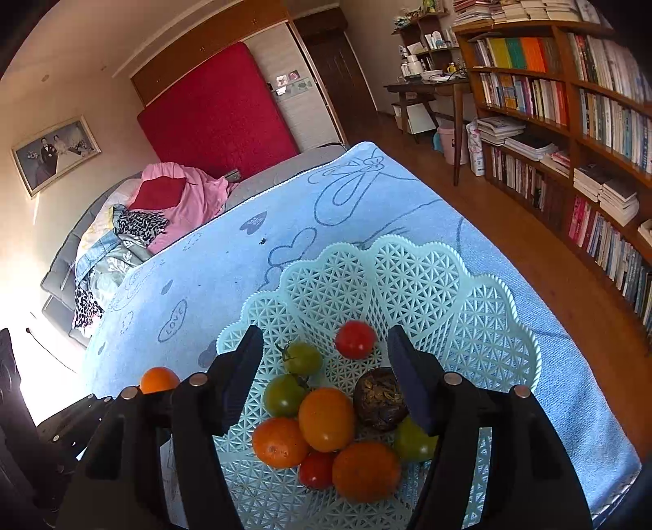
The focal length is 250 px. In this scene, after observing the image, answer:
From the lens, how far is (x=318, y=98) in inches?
108.93

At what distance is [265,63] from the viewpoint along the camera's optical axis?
2.343m

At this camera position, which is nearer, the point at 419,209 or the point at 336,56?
the point at 419,209

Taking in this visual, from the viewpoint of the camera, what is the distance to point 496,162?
130.8 cm

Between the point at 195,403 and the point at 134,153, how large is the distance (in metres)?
3.512

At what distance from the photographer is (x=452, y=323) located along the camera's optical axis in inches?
5.44

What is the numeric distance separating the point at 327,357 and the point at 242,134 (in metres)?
3.129

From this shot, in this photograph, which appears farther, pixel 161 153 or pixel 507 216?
pixel 161 153

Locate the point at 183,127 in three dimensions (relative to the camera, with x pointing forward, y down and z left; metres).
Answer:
(2.524, -1.815, 1.813)

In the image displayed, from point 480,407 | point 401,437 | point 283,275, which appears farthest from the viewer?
point 283,275

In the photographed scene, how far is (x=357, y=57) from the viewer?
380.0 cm

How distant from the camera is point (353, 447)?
0.365 feet

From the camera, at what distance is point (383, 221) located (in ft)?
0.991

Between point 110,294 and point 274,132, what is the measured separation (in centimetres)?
255.6

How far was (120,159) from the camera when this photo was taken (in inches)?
78.51

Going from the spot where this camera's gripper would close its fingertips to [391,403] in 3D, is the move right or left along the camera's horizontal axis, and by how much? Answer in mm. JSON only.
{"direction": "right", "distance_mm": 37}

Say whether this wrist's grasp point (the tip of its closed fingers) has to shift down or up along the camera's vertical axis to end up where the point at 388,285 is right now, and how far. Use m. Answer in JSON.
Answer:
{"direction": "up", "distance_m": 0.023}

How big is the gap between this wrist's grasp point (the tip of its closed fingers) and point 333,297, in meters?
0.072

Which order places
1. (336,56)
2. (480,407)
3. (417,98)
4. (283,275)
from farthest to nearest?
1. (336,56)
2. (417,98)
3. (283,275)
4. (480,407)

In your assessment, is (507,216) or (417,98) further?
(417,98)

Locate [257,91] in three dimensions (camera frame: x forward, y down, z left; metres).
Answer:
(2.347, -2.057, 0.765)

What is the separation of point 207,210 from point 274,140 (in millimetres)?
1534

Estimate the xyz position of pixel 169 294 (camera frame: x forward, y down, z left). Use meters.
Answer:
(0.404, 0.050, 0.286)

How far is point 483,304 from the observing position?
11.5 cm

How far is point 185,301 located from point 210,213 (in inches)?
62.23

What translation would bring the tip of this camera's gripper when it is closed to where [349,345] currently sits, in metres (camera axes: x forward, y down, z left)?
(0.037, 0.017, -0.017)

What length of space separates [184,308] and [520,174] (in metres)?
1.745
